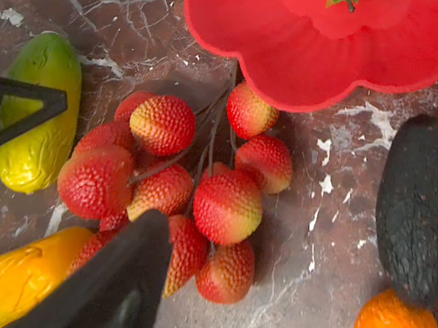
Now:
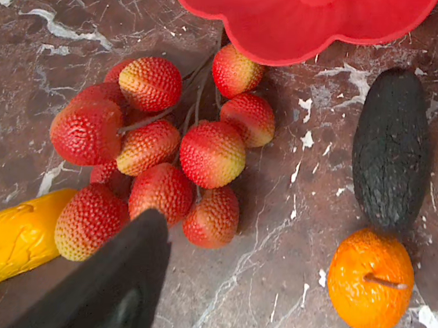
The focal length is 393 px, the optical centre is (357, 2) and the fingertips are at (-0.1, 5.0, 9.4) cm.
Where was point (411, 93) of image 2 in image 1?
out of view
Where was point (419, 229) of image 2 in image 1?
out of view
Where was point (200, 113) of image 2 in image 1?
[214, 153]
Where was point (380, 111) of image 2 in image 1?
[407, 167]
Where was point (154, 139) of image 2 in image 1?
[166, 189]
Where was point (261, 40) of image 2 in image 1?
[277, 81]
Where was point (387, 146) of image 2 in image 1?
[416, 208]
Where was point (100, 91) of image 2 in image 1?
[110, 133]
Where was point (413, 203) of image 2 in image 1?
out of view
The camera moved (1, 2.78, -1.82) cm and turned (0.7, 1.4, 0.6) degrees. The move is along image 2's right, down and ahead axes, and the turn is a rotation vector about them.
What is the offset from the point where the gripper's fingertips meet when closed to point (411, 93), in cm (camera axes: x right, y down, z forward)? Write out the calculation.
In image 1: out of view, so can't triangulate
Depth by eye ≈ 25.0 cm
Right of the camera ≈ 3.4 cm
Down from the camera ≈ 5.4 cm
Offset = (right, down, depth) − fingertips = (3.4, 5.4, 25.0) − (-0.1, 5.0, 9.4) = (3.5, 0.4, 15.6) cm
Would the fingertips close on that exact spot? no
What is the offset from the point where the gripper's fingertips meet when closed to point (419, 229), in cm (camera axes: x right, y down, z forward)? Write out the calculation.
In image 1: out of view, so can't triangulate
Depth by eye ≈ 25.5 cm
Right of the camera ≈ 4.0 cm
Down from the camera ≈ 13.8 cm
Offset = (right, down, depth) − fingertips = (4.0, 13.8, 25.5) − (-0.1, 5.0, 9.4) = (4.1, 8.8, 16.1) cm
Would the fingertips close on that exact spot? no
